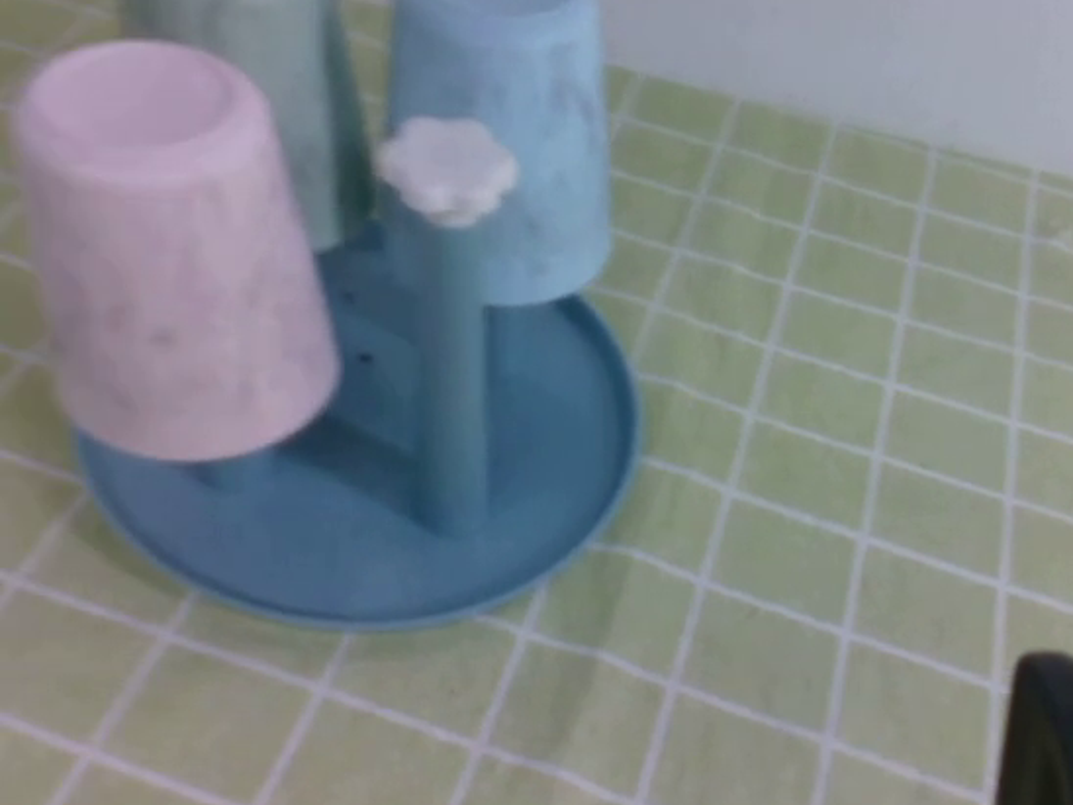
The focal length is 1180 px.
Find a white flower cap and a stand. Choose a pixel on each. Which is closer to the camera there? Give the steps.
White flower cap: at (447, 169), depth ~ 28.3 cm
Stand: at (559, 426), depth ~ 42.2 cm
Comparison: 28.3 < 42.2
Closer: white flower cap
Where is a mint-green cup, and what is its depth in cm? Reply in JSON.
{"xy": [237, 44], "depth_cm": 32.3}
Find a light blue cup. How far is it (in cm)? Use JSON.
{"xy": [500, 112], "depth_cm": 32.9}
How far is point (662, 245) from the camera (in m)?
0.503
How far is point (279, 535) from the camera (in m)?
0.374
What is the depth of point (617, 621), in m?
0.375
